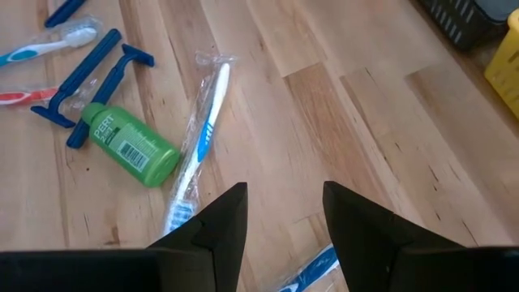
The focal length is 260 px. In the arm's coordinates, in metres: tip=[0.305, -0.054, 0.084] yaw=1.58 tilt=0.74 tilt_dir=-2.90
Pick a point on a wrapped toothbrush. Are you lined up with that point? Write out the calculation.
Wrapped toothbrush: pixel (199, 146)
Where the gripper would land if it went straight down: (304, 214)
Gap right in the picture ≈ -0.083 m
Gap up in the picture ≈ 0.054 m
Picture right, in the arm's axes = (cos(yaw), sin(yaw)) = (cos(1.58), sin(1.58)) = (-0.009, 1.000)
Picture up, in the arm's axes = (-sin(yaw), cos(yaw)) = (-1.000, -0.009)
Move = gap right × picture right + gap up × picture up = -0.083 × (-0.009, 1.000) + 0.054 × (-1.000, -0.009) = (-0.053, -0.083) m
Goal = tip + move = (0.305, -0.054) + (-0.053, -0.083) = (0.252, -0.137) m
Length of the move = √((-0.053)² + (-0.083)²) = 0.098 m
Lined up (within 0.02 m)? 0.098 ≥ 0.02, so no
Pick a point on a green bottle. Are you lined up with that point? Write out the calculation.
Green bottle: pixel (129, 146)
Where the gripper would land if it went straight down: (304, 214)
Gap right in the picture ≈ -0.136 m
Gap up in the picture ≈ 0.051 m
Picture right, in the arm's axes = (cos(yaw), sin(yaw)) = (cos(1.58), sin(1.58)) = (-0.009, 1.000)
Picture up, in the arm's axes = (-sin(yaw), cos(yaw)) = (-1.000, -0.009)
Move = gap right × picture right + gap up × picture up = -0.136 × (-0.009, 1.000) + 0.051 × (-1.000, -0.009) = (-0.050, -0.136) m
Goal = tip + move = (0.305, -0.054) + (-0.050, -0.136) = (0.255, -0.190) m
Length of the move = √((-0.050)² + (-0.136)²) = 0.145 m
Lined up (within 0.02 m)? 0.145 ≥ 0.02, so no
